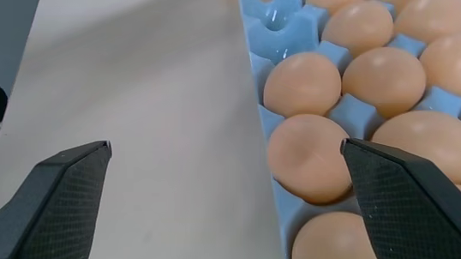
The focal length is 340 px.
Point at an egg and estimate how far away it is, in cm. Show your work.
Position in the image: (306, 162)
Opposite edges: (305, 114), (311, 202)
Apparent span = sqrt((311 - 305)**2 + (202 - 114)**2) = 88 px
Physical span ~ 4.0 cm
Distance = focal length * physical span / apparent span = 340 * 4.0 / 88 = 15.5 cm
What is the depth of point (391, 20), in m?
0.202
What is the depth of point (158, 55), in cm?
27.2
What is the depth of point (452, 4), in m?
0.201
